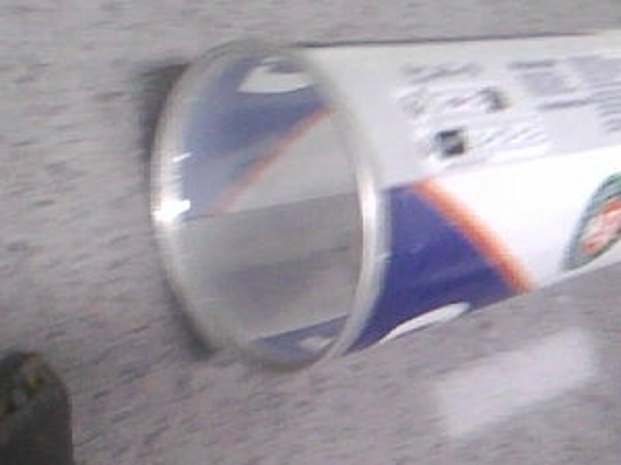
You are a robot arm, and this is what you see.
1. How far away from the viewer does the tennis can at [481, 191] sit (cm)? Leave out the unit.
18.6
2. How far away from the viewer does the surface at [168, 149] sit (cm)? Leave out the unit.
24.8
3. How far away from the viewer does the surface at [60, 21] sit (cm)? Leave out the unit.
24.7
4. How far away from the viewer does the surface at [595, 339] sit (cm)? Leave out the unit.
35.4
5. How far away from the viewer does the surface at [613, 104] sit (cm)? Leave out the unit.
21.9
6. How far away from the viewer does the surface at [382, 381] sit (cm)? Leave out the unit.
28.8
